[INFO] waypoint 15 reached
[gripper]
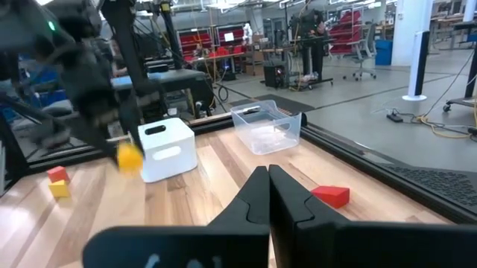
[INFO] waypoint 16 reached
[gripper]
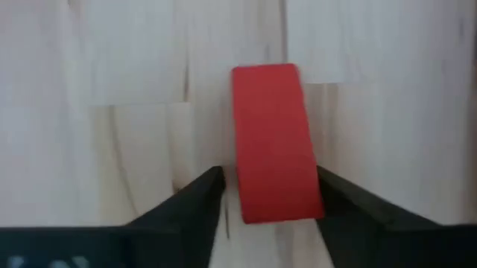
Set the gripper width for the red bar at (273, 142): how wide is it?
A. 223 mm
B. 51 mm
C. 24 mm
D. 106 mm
C
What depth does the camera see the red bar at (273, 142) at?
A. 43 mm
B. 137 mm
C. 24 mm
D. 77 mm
D
